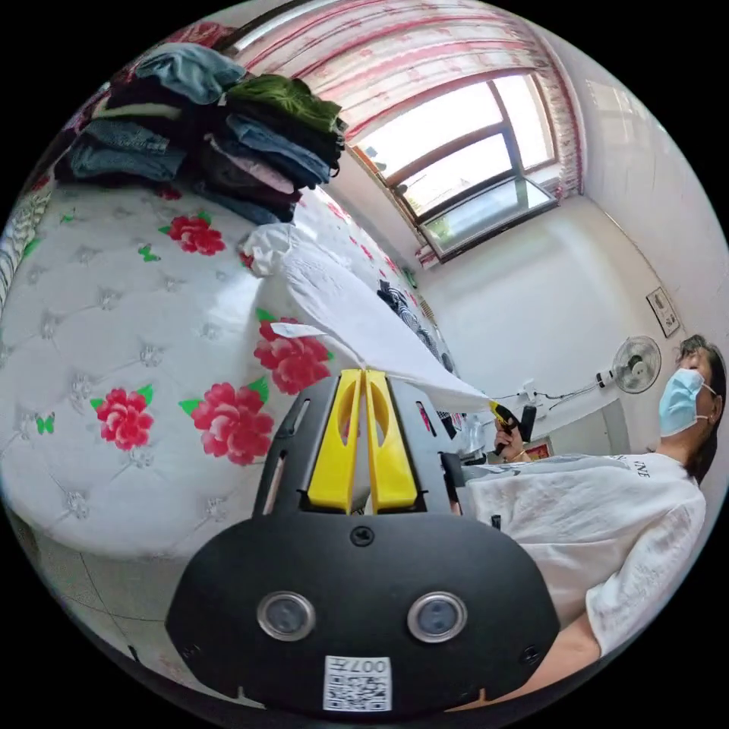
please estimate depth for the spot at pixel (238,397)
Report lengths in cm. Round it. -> 30
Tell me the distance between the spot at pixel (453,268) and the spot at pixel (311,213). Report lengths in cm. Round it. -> 173
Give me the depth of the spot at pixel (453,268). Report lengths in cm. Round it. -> 206
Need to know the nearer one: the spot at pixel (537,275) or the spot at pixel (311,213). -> spot at pixel (311,213)
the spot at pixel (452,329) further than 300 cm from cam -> no
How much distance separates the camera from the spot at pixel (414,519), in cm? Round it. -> 5
